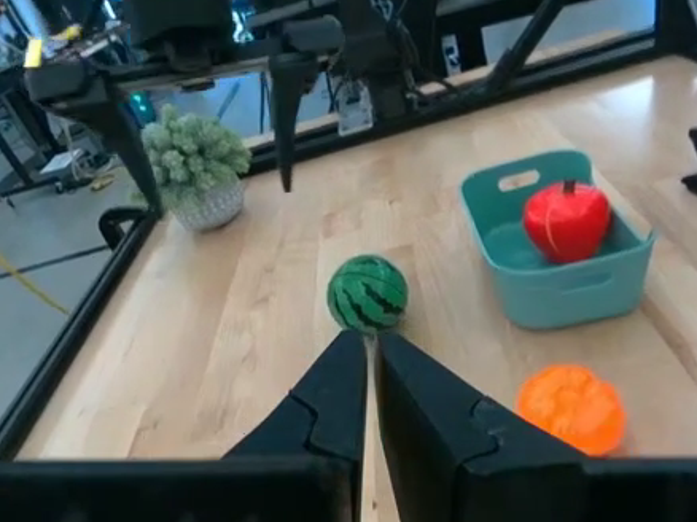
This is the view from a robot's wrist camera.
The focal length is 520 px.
A robot computes the horizontal offset from the orange ball seen at x=570, y=405 to the striped green watermelon seen at x=369, y=295 in image pixels, with x increasing rightward. Is that offset positive or negative?
(A) negative (B) positive
(A)

To crop this photo so the striped green watermelon seen at x=369, y=295 is cut out but the orange ball seen at x=570, y=405 stays in, which side should be trimmed: right or left?
(A) right (B) left
(B)

In OpenGL-style texture coordinates with v = 0 at the bottom of the image, which has the greater v, the striped green watermelon seen at x=369, y=295 or the orange ball seen at x=570, y=405?
(A) the orange ball (B) the striped green watermelon
(B)

